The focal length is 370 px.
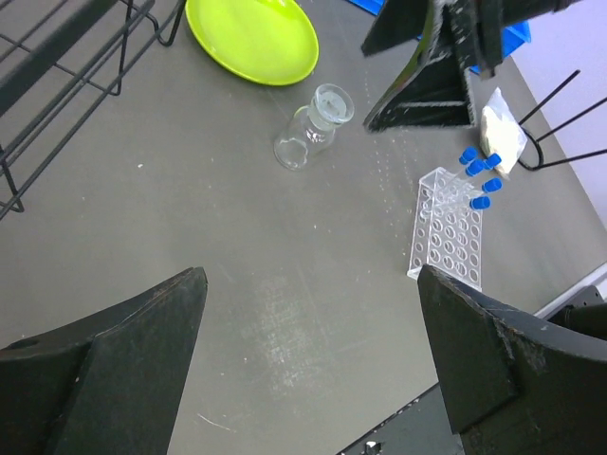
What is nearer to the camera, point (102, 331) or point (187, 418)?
point (102, 331)

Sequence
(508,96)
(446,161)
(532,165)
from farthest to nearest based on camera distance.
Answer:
(508,96) → (532,165) → (446,161)

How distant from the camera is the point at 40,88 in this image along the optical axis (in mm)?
296

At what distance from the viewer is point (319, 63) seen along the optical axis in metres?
0.453

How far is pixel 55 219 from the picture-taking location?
0.272 m

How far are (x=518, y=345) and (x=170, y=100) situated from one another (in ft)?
1.157

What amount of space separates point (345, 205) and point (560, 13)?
62.7cm

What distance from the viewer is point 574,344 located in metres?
0.071

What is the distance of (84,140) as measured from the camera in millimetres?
300

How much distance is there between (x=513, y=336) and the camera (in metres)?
0.079

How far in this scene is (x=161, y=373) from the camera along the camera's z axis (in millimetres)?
108

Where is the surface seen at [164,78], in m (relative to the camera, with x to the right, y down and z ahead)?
(-0.137, -0.143, 0.352)

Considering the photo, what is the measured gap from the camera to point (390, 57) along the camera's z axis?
523mm

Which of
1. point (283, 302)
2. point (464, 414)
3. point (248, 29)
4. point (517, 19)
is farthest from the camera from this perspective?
point (248, 29)

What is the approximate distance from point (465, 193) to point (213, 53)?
0.301 meters

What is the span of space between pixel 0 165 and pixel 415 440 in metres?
0.405

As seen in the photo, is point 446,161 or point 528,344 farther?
point 446,161

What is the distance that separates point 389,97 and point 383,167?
0.622 feet

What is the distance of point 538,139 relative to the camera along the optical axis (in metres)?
0.629

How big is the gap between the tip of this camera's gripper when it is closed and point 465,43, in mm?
158

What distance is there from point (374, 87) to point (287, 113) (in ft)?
0.480

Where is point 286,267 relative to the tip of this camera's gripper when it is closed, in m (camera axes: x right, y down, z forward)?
(-0.021, 0.018, 0.195)

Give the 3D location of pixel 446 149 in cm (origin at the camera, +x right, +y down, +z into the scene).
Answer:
(19.0, -10.9, 51.0)

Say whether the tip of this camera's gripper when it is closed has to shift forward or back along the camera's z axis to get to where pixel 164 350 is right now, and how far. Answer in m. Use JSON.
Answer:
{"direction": "back", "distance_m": 0.039}

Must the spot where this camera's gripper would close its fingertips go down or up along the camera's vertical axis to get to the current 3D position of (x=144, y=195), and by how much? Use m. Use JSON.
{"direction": "up", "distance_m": 0.046}

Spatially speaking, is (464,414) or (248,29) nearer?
(464,414)

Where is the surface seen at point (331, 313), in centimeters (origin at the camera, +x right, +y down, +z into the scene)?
(2.2, 8.0, 34.9)
